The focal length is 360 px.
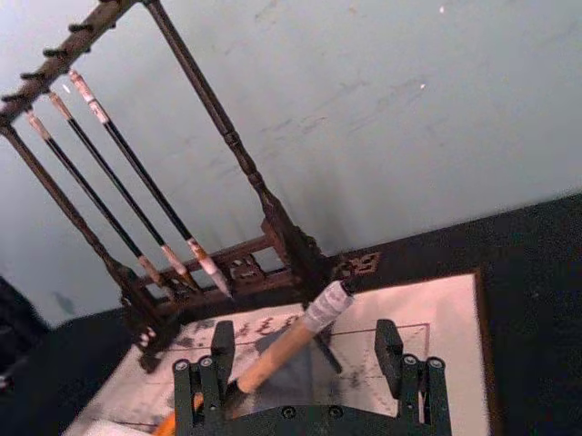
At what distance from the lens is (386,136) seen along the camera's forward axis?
371mm

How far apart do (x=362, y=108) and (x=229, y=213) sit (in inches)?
9.29

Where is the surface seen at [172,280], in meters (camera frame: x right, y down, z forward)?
(-0.140, 0.074, 0.428)

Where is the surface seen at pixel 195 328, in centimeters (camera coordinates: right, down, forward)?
(-12.9, 15.1, 49.0)

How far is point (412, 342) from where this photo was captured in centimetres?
28.4

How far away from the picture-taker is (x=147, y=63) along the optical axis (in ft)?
1.373

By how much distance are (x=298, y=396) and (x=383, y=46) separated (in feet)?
0.984

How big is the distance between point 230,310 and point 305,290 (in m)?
0.179

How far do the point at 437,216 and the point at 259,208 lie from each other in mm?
221

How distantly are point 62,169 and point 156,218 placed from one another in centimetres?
17.8

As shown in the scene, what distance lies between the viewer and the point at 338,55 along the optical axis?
0.344m

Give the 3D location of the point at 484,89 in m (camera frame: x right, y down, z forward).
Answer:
(0.175, -0.116, 0.318)

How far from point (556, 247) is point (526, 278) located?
0.135 feet

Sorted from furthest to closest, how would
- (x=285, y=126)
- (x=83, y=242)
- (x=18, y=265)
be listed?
(x=18, y=265)
(x=83, y=242)
(x=285, y=126)

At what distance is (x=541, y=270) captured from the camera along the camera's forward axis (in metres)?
0.280

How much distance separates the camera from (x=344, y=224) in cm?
44.8

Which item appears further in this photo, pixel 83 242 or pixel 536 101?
pixel 83 242

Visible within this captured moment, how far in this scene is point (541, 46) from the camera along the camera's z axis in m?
0.288

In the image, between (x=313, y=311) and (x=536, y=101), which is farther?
(x=536, y=101)

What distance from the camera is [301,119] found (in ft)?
1.287

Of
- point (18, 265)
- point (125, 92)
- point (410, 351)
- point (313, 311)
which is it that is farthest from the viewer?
point (18, 265)

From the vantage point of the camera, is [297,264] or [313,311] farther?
[297,264]

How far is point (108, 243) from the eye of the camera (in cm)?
64.2
